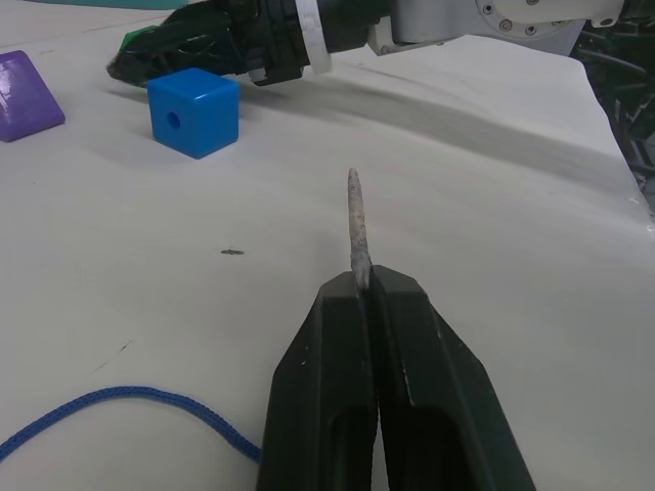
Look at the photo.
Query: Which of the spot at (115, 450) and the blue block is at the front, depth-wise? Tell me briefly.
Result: The spot at (115, 450) is in front.
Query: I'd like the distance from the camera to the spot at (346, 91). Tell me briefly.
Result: Roughly 28 centimetres from the viewpoint.
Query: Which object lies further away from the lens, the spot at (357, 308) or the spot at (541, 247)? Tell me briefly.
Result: The spot at (541, 247), by depth.
